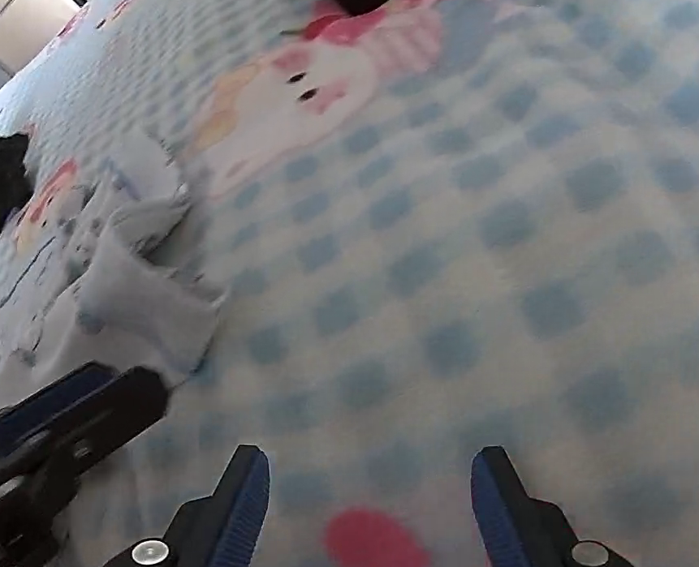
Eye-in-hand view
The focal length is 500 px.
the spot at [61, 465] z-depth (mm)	101
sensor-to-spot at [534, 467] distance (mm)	112
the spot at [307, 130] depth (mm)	232
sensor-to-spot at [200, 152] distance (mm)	290
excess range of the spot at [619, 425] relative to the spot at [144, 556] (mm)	34
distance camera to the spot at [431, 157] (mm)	176
